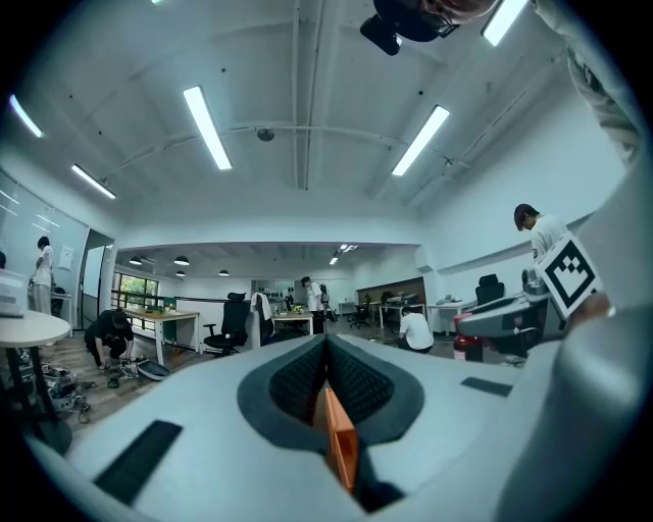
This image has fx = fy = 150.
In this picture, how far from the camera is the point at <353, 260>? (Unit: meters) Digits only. 5.56
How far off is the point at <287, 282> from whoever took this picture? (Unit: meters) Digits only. 5.19
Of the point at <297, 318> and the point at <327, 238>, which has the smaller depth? point at <297, 318>
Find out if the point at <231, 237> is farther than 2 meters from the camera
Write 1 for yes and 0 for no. 1
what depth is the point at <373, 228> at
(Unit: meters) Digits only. 3.20
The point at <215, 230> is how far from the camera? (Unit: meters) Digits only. 2.77
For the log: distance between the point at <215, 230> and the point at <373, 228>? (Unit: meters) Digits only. 3.34
